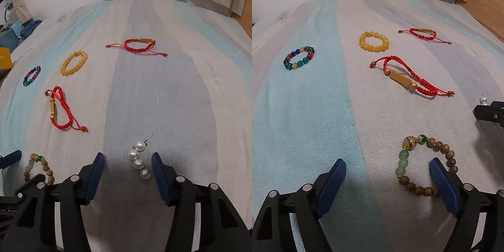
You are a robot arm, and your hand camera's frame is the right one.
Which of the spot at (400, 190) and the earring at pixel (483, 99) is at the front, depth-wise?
The spot at (400, 190).

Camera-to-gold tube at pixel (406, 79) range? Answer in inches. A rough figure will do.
About 6 in.

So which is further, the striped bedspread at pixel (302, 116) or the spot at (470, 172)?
The striped bedspread at pixel (302, 116).

